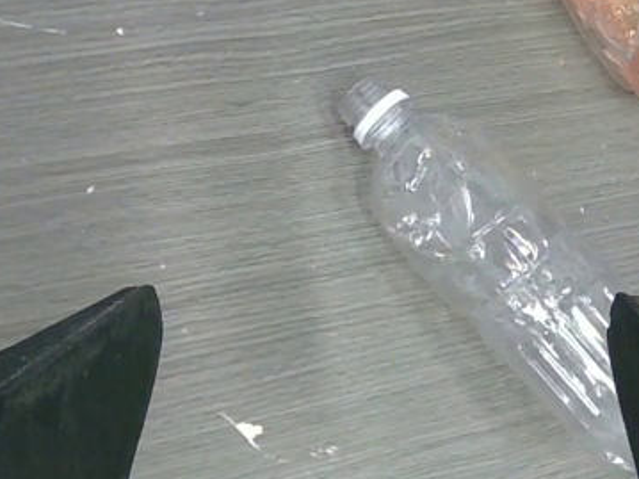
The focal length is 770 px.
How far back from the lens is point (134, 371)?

14.0 centimeters.

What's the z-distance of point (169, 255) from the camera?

35.2 centimeters.

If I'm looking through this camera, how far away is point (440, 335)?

37.0 centimeters.

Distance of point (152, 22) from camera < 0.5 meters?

Yes.

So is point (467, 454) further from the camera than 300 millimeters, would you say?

Yes.

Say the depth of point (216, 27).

36.1 centimeters.

